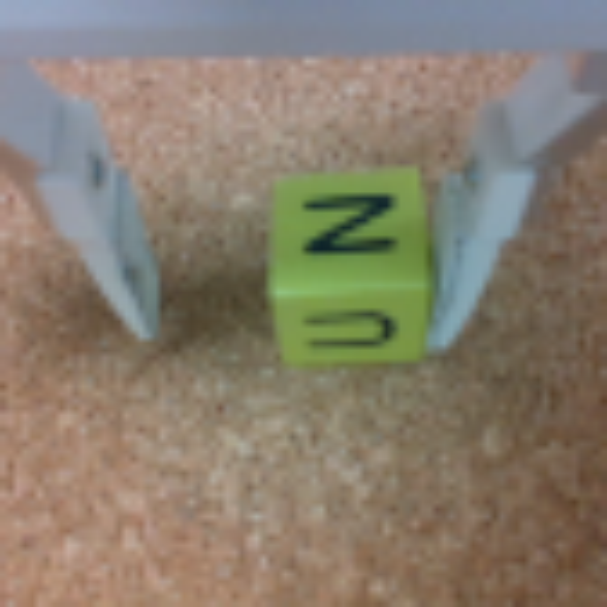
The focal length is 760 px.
Q: distance camera the spot at <126, 588>
Answer in a sentence.
A: It's about 16.2 centimetres away.
Q: Depth estimate for the spot at <473, 458>, please. Tell me briefly.
A: Approximately 17.1 centimetres.
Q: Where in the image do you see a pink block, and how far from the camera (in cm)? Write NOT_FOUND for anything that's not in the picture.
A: NOT_FOUND
Q: Find the yellow block. Give the pixel, then the depth in cm. Write NOT_FOUND for anything that's not in the picture.
A: <350, 270>, 16.9 centimetres
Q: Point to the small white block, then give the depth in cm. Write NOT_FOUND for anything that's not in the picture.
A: NOT_FOUND
